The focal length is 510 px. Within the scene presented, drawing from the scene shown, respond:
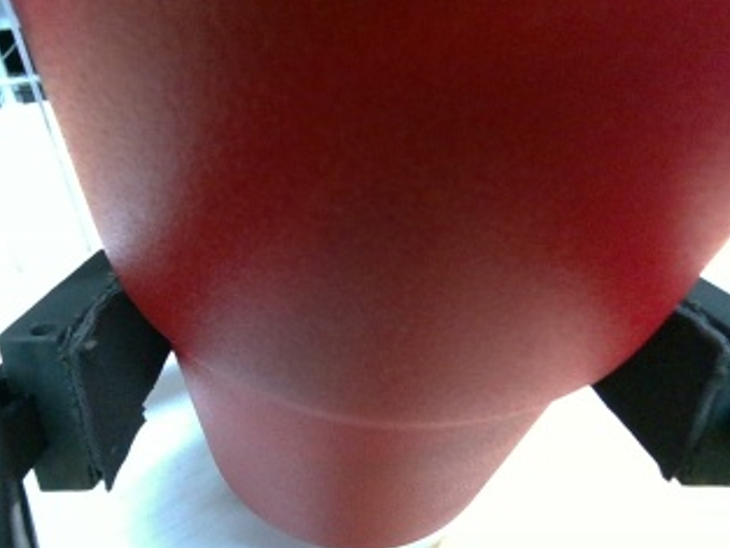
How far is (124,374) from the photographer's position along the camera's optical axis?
0.08 m

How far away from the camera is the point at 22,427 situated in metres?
0.07

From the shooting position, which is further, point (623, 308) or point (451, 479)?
point (451, 479)

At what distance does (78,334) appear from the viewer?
0.228ft

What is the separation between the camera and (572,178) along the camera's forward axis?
0.128 ft

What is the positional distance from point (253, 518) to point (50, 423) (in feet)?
0.25

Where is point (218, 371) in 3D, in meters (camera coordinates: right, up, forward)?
(-0.019, -0.013, 0.064)

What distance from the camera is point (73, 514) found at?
5.00 inches

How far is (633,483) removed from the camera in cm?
16.7

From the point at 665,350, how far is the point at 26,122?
34.1 centimetres

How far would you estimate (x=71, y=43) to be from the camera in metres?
0.04

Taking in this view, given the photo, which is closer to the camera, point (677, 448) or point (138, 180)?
point (138, 180)

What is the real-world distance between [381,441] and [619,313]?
3.2 centimetres

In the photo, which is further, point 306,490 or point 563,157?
point 306,490

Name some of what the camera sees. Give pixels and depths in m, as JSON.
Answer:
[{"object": "red cup", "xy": [390, 250], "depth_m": 0.042}]

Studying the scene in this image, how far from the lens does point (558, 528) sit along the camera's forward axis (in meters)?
0.15

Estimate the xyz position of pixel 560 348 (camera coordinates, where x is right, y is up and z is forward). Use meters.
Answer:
(0.021, -0.008, 0.055)

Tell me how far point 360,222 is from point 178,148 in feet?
0.05
